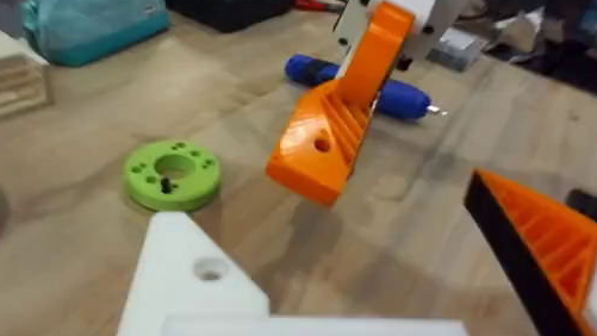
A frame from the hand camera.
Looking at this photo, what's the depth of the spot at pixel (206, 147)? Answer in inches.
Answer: 18.4
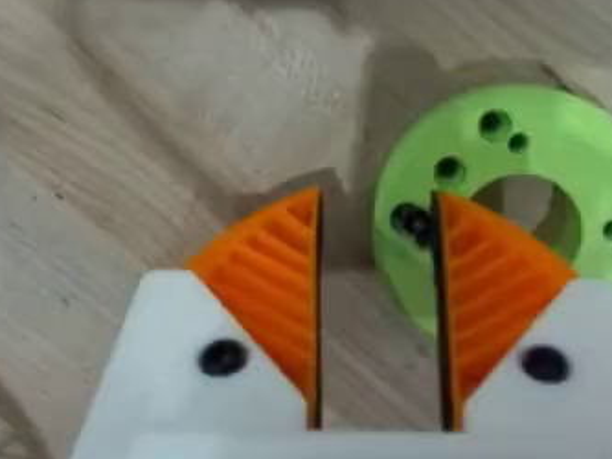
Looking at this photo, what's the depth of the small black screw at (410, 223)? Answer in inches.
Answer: 7.9
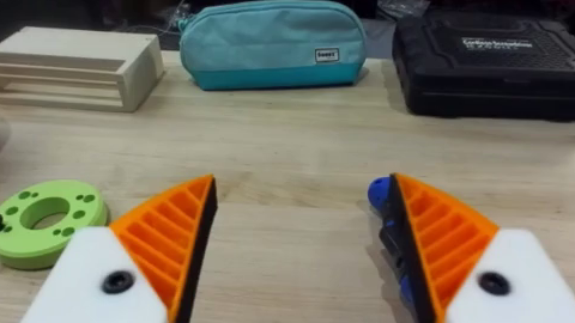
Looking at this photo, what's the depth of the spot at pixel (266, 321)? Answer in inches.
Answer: 12.4
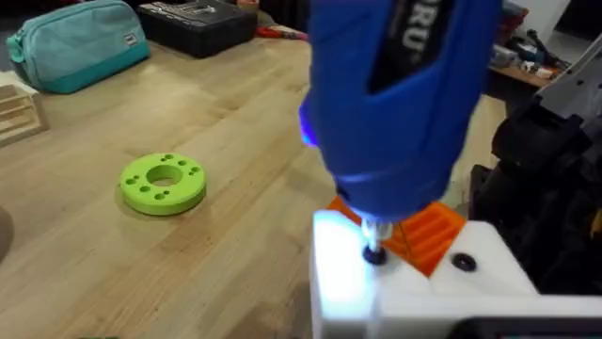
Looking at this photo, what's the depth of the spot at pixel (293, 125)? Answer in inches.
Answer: 22.0
